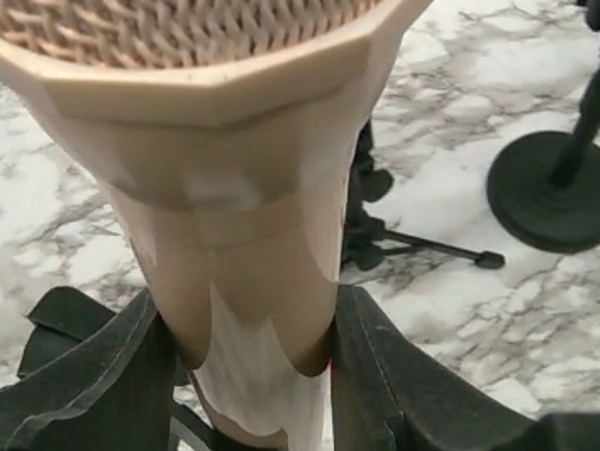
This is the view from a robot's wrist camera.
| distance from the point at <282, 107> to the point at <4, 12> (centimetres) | 2.8 |
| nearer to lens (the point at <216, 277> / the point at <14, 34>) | point at <14, 34> |
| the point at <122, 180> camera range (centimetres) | 7.7 |
